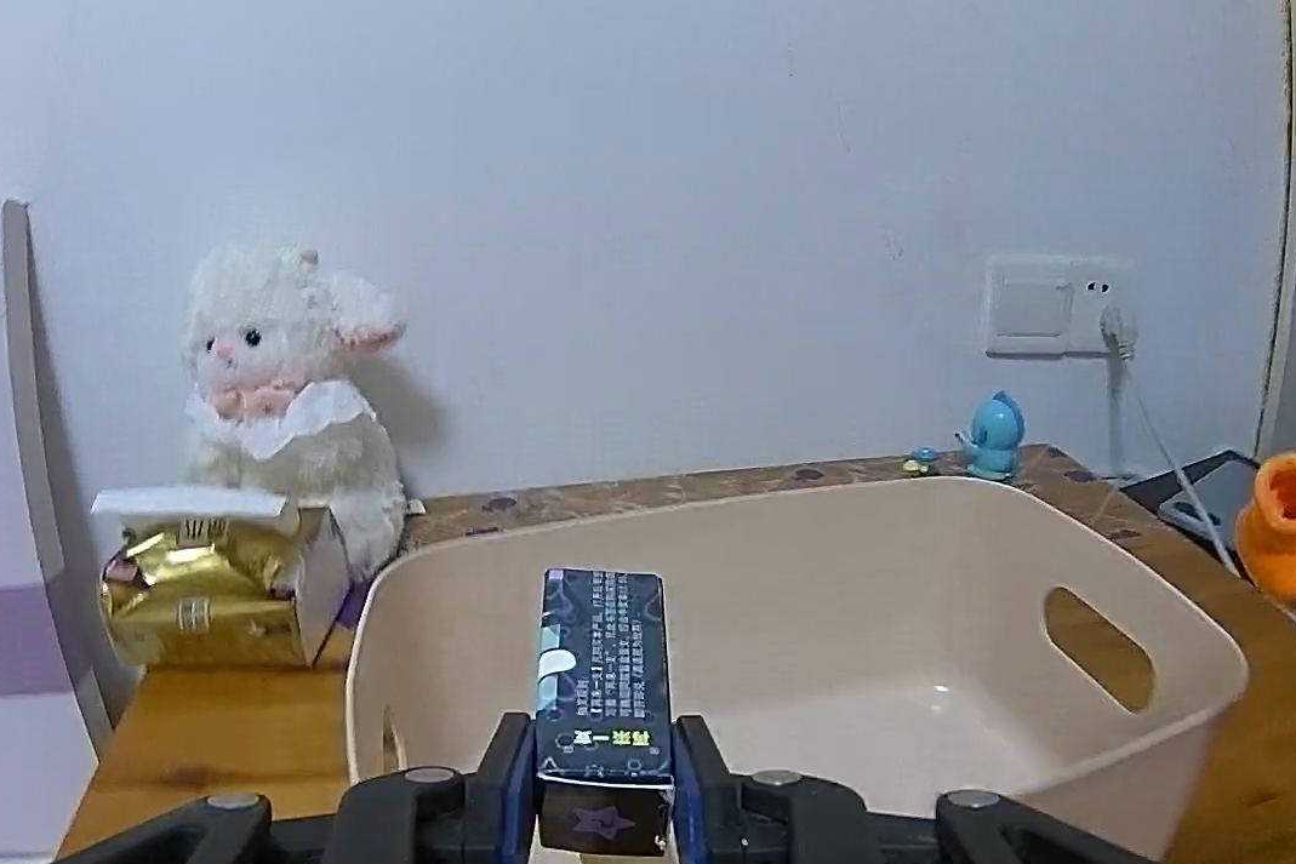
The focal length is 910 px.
Query: Farther one, the white plush lamb or the beige basket?
Result: The white plush lamb
Query: The dark printed box — how wide is it in reality? No need to be exact.
Result: 2 cm
Query: Where along the depth axis is the gold foil bag, counting from the camera? No need to be exact.
Result: 49 cm
